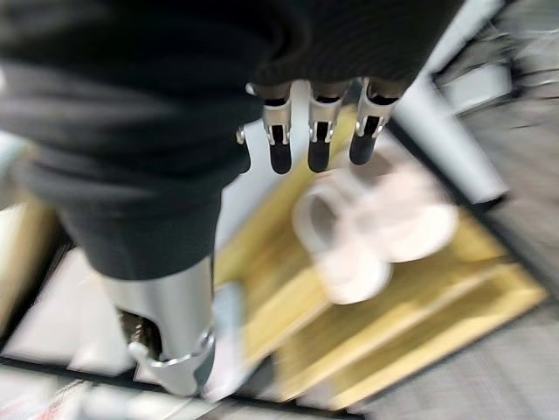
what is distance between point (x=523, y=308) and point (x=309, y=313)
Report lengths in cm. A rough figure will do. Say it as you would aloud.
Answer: Forty centimetres
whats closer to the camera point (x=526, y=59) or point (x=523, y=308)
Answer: Point (x=523, y=308)
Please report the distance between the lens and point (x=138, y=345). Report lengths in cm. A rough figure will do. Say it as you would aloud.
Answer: Ten centimetres
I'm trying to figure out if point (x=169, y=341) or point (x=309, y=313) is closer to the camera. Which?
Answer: Point (x=169, y=341)
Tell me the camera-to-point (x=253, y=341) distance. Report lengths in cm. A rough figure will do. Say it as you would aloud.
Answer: Fifty-three centimetres
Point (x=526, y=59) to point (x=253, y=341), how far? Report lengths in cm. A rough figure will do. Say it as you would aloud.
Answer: One hundred fifteen centimetres
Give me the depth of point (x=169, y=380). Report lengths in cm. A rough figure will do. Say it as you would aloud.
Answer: Thirteen centimetres
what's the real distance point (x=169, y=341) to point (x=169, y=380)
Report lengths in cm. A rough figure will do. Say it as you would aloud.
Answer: Four centimetres
